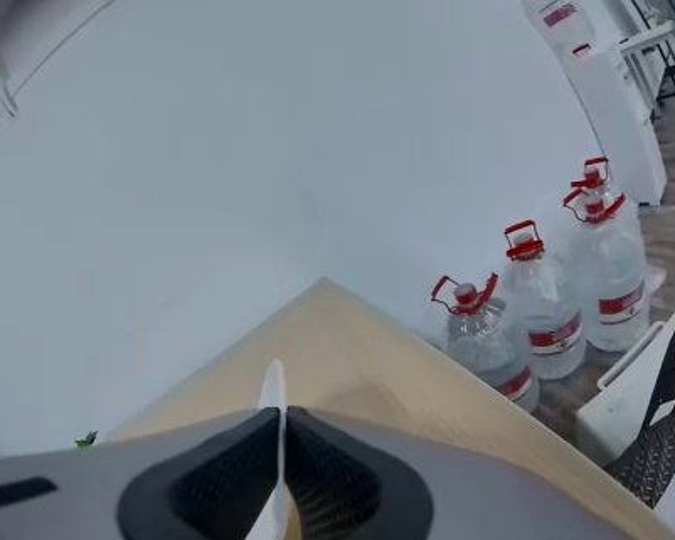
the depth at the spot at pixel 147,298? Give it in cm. About 64.3 centimeters from the camera.
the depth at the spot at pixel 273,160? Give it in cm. About 69.3 centimeters from the camera.
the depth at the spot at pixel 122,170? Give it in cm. About 58.7 centimeters from the camera.
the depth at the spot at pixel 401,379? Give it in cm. About 22.2 centimeters from the camera.
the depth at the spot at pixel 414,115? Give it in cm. About 77.5 centimeters from the camera.
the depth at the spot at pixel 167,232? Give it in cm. About 64.3 centimeters from the camera.
